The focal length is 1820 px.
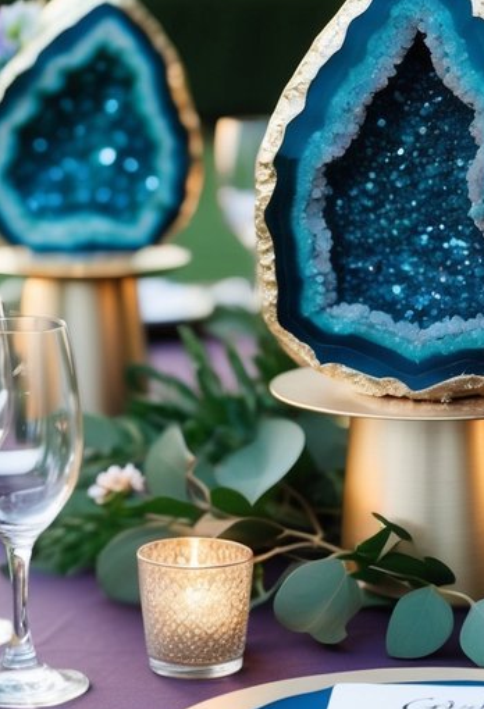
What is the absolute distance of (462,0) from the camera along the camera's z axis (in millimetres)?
1632

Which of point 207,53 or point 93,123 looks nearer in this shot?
point 93,123

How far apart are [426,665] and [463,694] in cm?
20

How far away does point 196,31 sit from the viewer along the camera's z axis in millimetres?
14245

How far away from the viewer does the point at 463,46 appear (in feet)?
5.36

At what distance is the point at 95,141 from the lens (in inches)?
96.0

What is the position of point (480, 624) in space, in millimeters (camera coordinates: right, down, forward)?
(194, 220, 1479)

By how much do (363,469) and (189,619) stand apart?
0.92ft

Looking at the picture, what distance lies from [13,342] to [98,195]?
1.04 metres

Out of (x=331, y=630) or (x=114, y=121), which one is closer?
(x=331, y=630)

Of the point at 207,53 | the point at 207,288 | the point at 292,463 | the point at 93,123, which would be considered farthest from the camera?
the point at 207,53

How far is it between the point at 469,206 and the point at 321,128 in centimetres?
15

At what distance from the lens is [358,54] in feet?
5.44

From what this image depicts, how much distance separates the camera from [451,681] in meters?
1.36

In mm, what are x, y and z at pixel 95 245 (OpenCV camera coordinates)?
(-190, -142, 2392)

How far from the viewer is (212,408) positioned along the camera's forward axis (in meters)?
1.91

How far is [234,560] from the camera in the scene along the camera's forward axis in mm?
1486

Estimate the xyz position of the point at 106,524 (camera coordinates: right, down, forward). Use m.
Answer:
(-0.13, 0.16, 1.75)

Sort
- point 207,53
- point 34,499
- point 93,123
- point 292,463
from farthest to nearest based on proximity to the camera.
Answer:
point 207,53
point 93,123
point 292,463
point 34,499

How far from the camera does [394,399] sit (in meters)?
1.65

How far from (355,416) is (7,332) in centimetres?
35

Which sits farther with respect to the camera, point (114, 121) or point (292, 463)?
point (114, 121)

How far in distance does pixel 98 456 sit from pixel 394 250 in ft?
1.29
